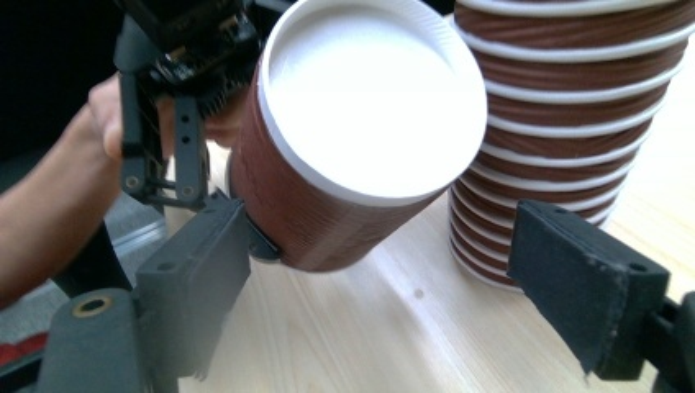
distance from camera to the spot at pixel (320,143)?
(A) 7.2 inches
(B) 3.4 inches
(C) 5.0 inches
B
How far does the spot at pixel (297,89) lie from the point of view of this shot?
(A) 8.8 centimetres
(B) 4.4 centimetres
A
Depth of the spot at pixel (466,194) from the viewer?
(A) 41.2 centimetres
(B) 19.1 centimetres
B
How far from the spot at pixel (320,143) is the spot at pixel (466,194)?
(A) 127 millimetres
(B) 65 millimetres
A
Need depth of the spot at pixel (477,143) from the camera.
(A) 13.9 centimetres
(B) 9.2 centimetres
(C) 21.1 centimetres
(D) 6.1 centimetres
B
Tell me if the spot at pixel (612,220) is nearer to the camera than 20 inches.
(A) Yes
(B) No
A
